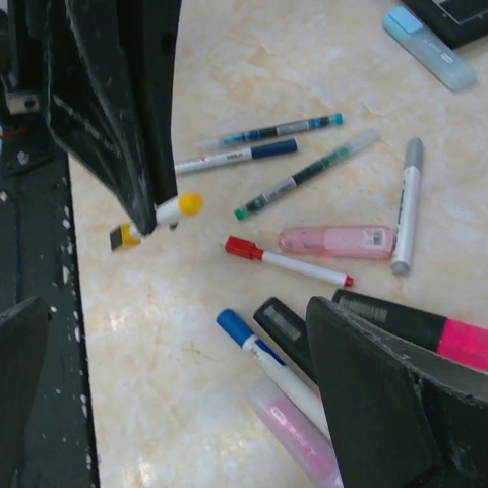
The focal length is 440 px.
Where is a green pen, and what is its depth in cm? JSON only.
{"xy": [364, 139], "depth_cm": 38.5}
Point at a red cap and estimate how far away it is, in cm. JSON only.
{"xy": [241, 248], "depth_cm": 36.2}
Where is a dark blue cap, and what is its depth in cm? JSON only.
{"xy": [286, 146], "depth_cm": 40.1}
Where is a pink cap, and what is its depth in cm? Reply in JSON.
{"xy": [472, 345], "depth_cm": 27.1}
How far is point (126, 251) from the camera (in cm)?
41.6
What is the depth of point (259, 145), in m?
0.410
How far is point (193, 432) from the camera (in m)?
0.317
